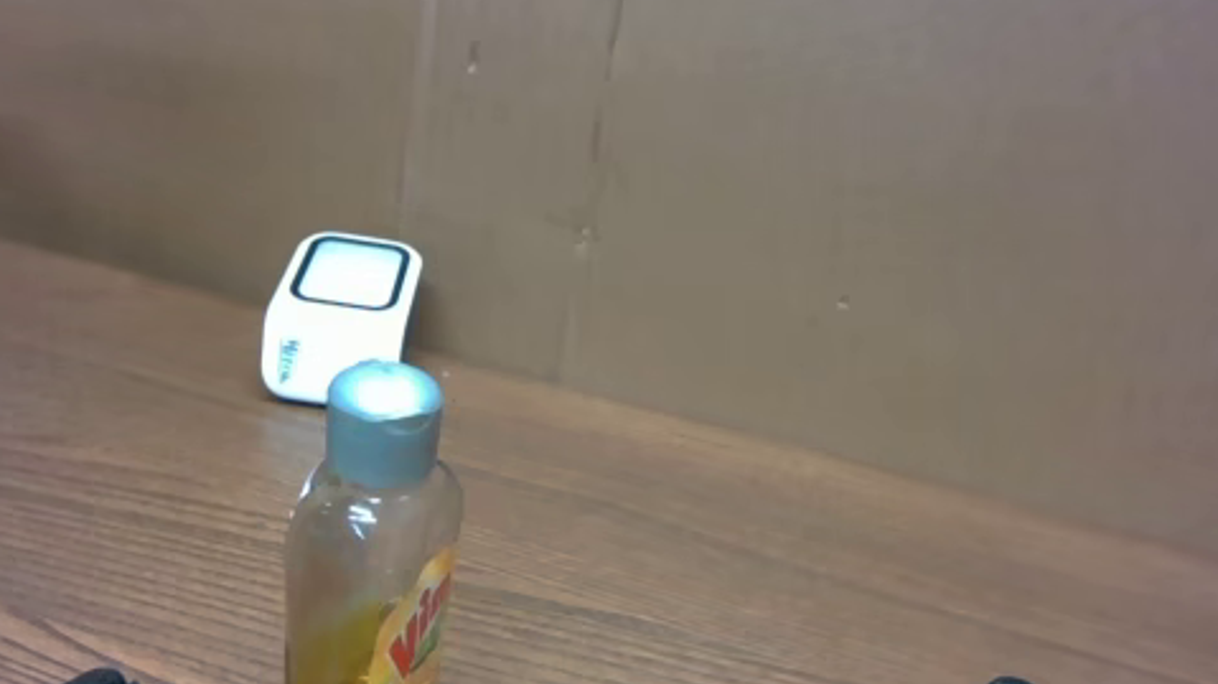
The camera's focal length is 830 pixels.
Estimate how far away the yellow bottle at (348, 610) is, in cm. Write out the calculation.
Actual size ≈ 4.4 cm
Opposite edges: (288, 604), (443, 621)
Size in the image = √((443 − 288)² + (621 − 604)²) = 156 px
Depth = focal length × actual size ÷ size in the image = 830 × 4.4 ÷ 156 = 23.4 cm
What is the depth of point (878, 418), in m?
0.605
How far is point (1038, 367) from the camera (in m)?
0.563
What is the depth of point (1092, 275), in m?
0.534
